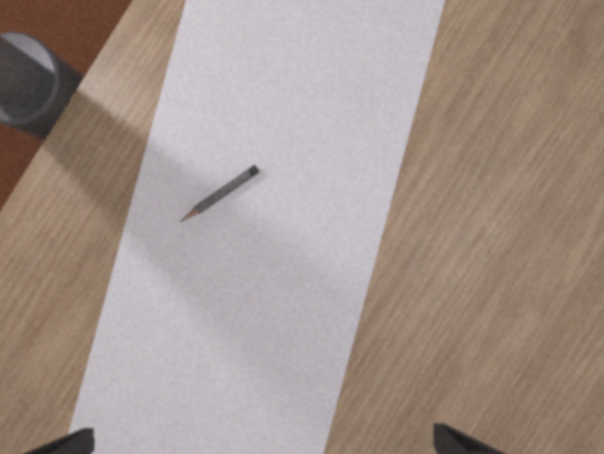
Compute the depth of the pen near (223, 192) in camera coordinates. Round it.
41 centimeters.
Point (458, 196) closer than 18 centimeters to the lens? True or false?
False.
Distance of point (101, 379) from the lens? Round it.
41 centimeters.
